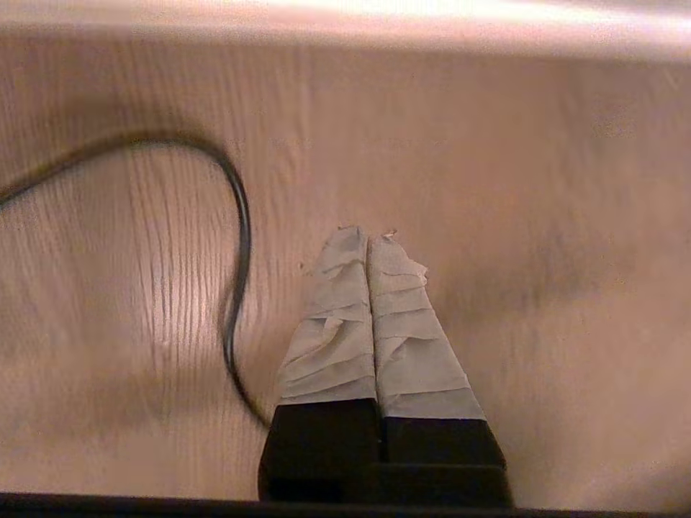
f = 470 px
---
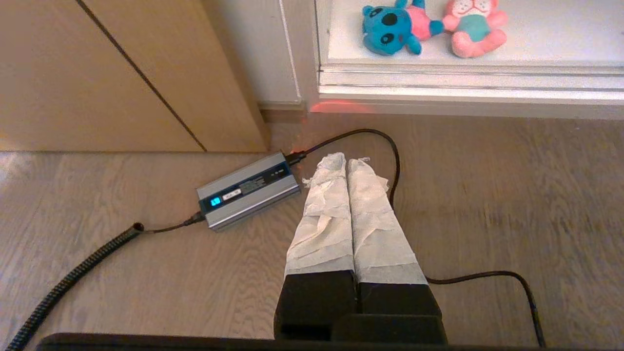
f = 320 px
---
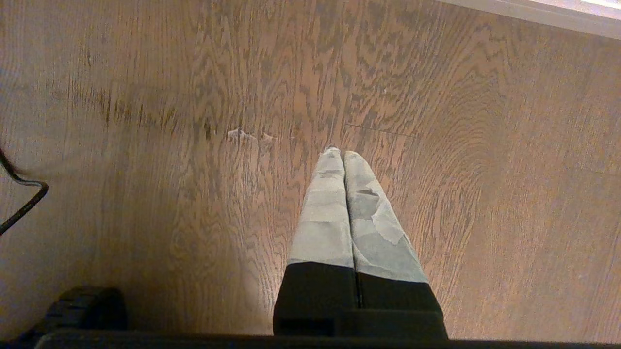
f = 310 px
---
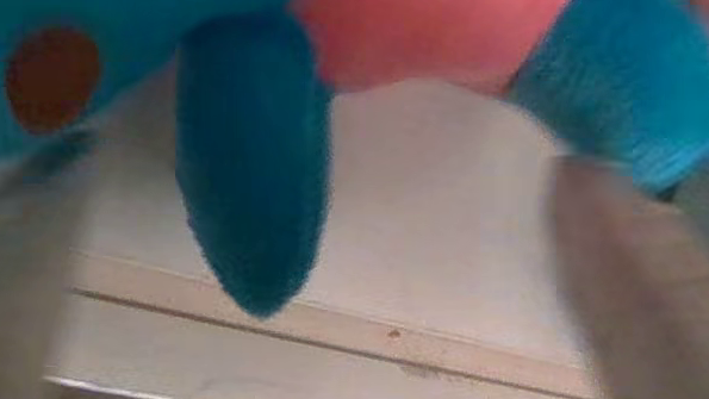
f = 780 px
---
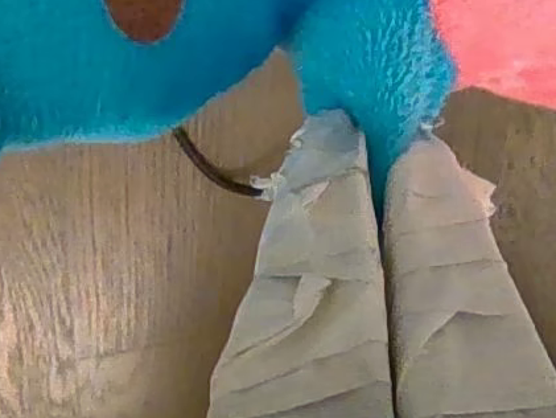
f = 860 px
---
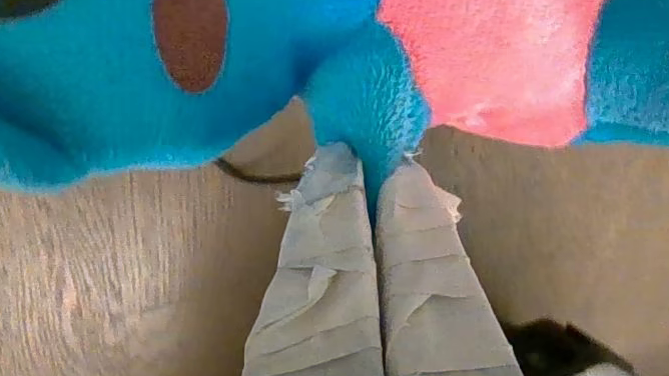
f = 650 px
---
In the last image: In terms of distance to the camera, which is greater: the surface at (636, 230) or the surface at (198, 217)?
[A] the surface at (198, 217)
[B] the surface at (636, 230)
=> B
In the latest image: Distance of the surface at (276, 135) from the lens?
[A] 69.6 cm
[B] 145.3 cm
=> A
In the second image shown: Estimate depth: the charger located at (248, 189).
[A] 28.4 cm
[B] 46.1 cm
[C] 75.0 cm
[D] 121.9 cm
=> C
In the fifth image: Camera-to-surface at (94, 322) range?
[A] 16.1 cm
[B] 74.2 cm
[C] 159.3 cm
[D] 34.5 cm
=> B
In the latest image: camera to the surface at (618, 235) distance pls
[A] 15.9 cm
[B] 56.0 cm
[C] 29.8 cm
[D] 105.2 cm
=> D
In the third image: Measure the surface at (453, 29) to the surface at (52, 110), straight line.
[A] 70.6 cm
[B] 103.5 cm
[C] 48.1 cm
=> A
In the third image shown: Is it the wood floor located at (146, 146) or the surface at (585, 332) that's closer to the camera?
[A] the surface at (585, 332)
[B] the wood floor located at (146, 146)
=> B
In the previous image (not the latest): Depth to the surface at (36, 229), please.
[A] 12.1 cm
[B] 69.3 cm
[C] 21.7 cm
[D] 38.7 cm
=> B
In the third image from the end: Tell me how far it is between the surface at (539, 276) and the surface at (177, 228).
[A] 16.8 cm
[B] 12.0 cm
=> B
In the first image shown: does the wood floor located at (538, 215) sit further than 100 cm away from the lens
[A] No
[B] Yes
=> A
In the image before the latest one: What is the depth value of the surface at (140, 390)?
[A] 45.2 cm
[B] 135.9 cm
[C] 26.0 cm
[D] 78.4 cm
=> D
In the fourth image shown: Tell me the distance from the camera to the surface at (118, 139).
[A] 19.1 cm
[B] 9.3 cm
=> A
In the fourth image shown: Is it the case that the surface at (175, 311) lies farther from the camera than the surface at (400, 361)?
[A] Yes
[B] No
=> B
